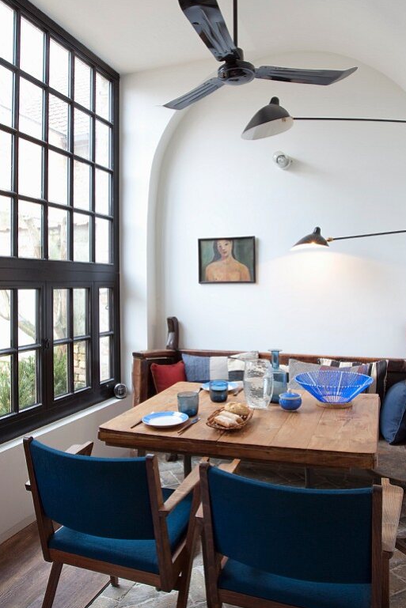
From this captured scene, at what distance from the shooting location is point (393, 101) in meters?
3.60

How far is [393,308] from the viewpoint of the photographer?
3611 millimetres

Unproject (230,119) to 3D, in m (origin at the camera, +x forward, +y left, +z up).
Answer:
(4.04, -0.25, 1.67)

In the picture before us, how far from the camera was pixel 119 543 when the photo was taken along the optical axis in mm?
1710

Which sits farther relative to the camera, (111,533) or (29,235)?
(29,235)

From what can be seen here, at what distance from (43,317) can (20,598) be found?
1646mm

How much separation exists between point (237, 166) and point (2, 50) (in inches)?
79.0

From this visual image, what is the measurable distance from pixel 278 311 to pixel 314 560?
2778 millimetres

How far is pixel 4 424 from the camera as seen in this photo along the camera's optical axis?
292cm

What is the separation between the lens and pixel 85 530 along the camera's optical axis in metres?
1.58

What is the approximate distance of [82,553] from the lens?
1704 millimetres

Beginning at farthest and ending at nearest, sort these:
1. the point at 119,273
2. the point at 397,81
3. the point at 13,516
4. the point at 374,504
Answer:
the point at 119,273
the point at 397,81
the point at 13,516
the point at 374,504

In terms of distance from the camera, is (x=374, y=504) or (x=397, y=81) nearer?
(x=374, y=504)

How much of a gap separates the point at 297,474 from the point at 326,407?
1.51m

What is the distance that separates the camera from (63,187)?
138 inches

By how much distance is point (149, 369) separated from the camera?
12.8 ft

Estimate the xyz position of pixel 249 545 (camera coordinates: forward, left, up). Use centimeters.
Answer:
(136, -14, -69)

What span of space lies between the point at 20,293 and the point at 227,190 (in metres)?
2.00

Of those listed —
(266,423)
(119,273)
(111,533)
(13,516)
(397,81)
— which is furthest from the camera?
(119,273)

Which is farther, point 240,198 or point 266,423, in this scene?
point 240,198

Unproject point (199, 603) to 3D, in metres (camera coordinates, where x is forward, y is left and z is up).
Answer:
(2.15, 0.02, -1.35)

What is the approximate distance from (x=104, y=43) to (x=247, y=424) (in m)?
3.14

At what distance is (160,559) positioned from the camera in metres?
1.56
